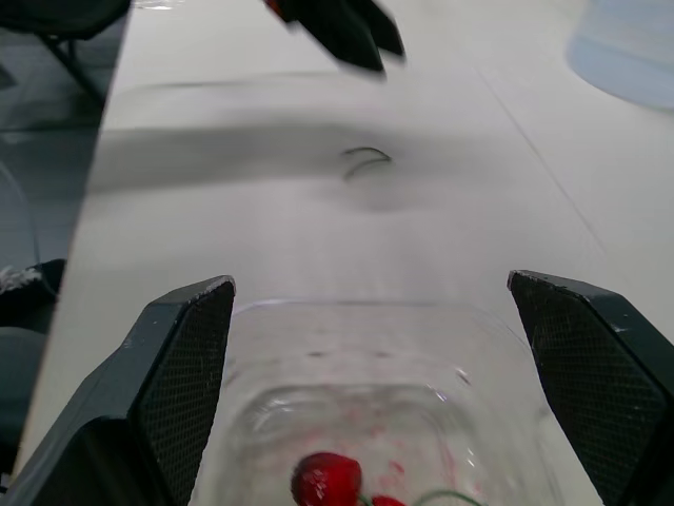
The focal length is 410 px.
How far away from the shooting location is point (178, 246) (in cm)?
28.4

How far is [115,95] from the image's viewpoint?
39.0cm

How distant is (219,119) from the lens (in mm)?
370

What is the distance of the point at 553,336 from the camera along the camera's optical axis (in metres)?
0.084

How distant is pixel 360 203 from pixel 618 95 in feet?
1.115

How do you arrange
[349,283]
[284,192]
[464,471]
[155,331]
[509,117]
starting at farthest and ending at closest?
[509,117] > [284,192] > [349,283] > [464,471] > [155,331]

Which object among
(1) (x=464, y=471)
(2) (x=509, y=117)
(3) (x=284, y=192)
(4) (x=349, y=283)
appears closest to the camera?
(1) (x=464, y=471)

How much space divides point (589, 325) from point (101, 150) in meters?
0.377

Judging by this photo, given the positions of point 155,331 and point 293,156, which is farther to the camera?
point 293,156

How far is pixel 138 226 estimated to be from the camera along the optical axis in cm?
29.5

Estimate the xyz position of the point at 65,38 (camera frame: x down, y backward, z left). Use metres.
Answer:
(-0.489, -0.923, 0.617)

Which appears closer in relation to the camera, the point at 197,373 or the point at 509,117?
the point at 197,373

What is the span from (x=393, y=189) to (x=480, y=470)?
20.4cm

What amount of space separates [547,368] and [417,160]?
0.936 feet

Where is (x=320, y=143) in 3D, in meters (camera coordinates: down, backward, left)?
(-0.095, -0.356, 0.015)

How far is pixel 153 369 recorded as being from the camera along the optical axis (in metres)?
0.061

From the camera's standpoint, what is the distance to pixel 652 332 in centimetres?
6.6

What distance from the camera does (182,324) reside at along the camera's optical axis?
0.229 ft

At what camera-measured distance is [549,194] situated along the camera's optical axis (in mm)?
337

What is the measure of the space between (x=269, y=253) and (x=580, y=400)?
230 mm

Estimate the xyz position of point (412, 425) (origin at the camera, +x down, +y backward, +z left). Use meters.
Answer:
(0.093, -0.222, -0.041)

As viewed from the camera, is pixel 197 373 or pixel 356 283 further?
pixel 356 283
